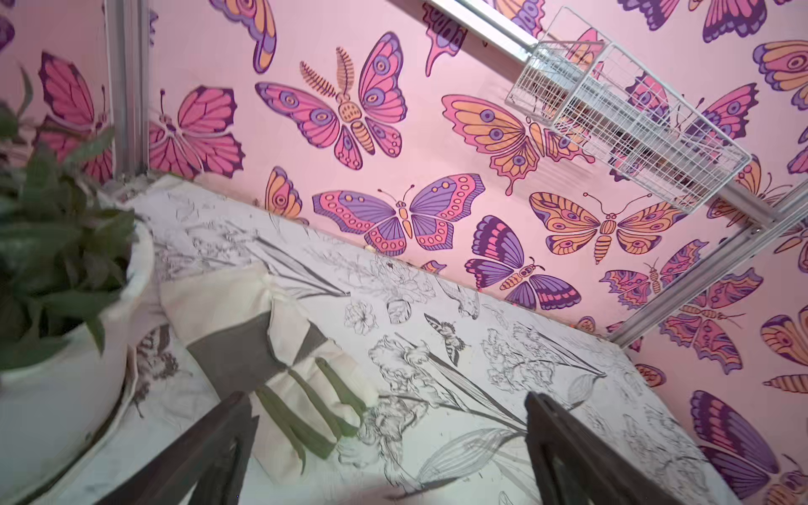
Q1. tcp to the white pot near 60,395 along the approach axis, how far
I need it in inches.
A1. It's 1.8 inches.

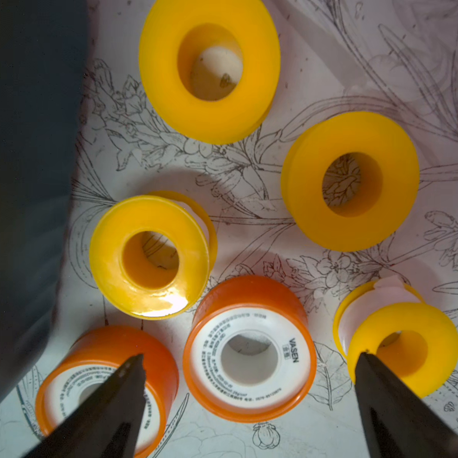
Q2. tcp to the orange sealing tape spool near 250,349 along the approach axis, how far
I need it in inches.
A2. It's 1.6 inches.

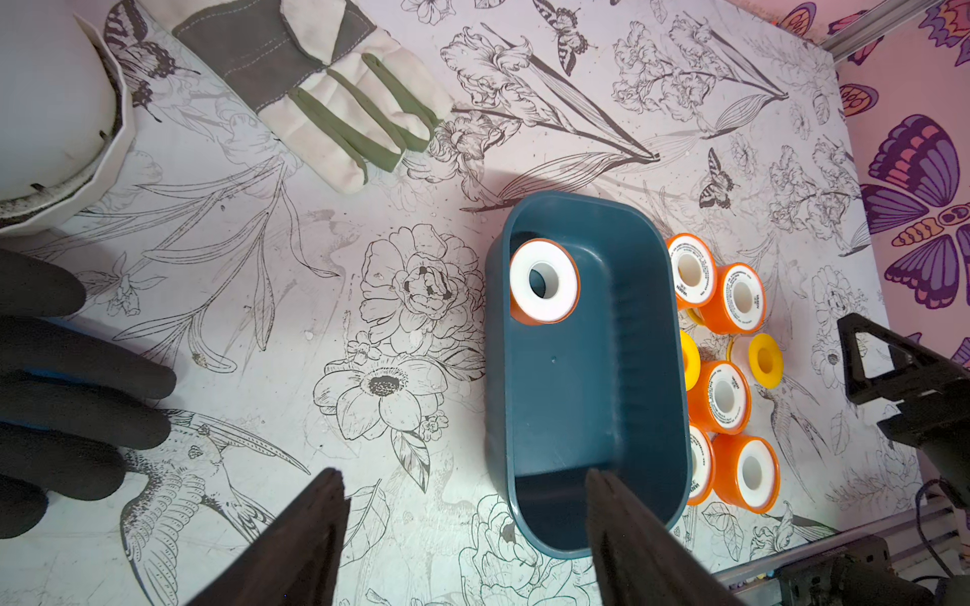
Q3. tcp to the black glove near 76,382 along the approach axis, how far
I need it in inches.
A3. It's 3.7 inches.

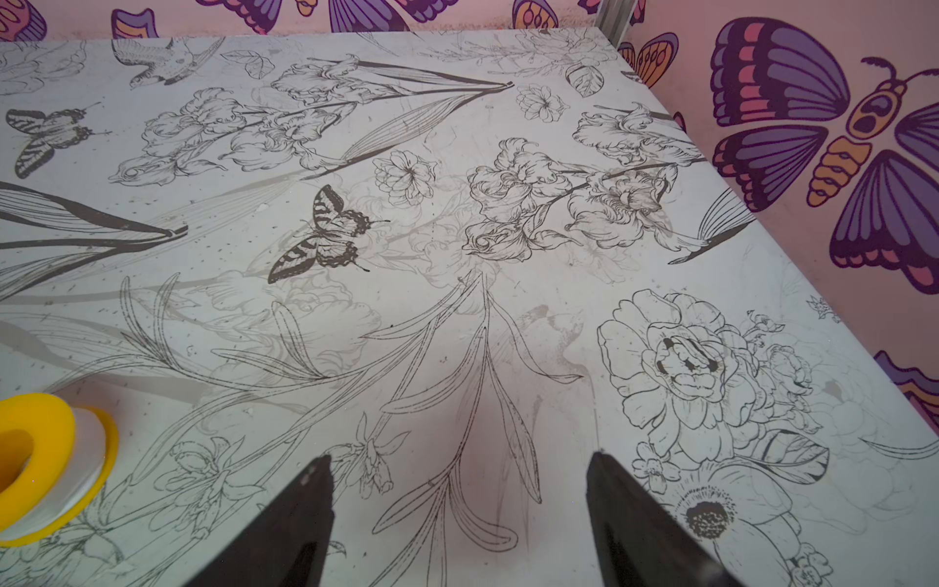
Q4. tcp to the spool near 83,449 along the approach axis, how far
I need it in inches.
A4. It's 1.7 inches.

